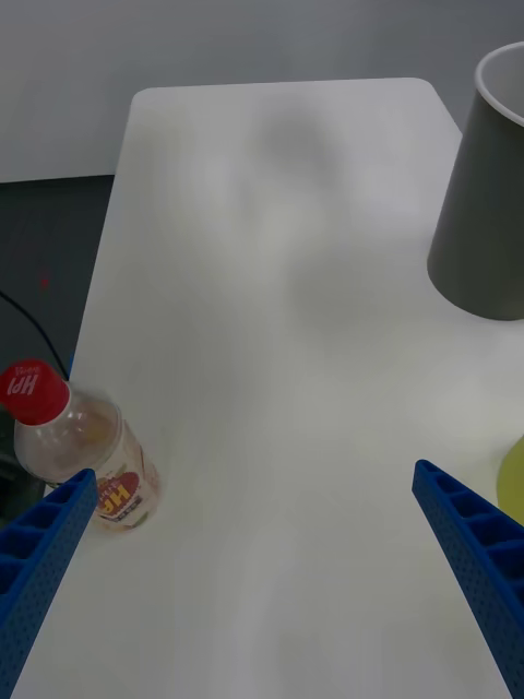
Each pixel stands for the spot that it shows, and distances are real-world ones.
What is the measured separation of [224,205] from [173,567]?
49.7cm

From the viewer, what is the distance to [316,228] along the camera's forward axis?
0.621 m

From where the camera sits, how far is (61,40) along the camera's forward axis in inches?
58.86

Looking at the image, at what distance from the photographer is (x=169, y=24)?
1488mm

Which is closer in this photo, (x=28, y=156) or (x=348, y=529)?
(x=348, y=529)

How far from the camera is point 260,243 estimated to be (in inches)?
23.78

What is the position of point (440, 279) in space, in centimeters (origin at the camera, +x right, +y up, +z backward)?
(23.0, 9.3, -53.8)

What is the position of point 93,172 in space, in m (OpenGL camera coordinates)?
(-0.743, 0.819, -1.928)

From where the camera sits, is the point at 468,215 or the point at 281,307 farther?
the point at 281,307

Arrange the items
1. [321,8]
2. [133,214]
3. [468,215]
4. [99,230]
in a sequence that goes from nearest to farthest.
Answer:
[468,215] < [133,214] < [321,8] < [99,230]

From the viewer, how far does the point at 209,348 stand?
19.61 inches

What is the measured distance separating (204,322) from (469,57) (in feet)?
6.113

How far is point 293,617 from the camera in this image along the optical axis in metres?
0.345

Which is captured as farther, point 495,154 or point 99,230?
point 99,230

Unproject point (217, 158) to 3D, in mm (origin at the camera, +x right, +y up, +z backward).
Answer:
(-67, 328, -723)

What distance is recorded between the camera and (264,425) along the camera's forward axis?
17.45 inches

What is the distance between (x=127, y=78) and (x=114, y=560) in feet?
5.864

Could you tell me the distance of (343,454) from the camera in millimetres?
425

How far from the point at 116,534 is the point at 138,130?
2.281 ft

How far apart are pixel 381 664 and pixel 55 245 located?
179.6 centimetres

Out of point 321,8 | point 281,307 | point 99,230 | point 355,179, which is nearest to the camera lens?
point 281,307

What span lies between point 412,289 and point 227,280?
0.238 m

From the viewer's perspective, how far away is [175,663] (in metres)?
0.325
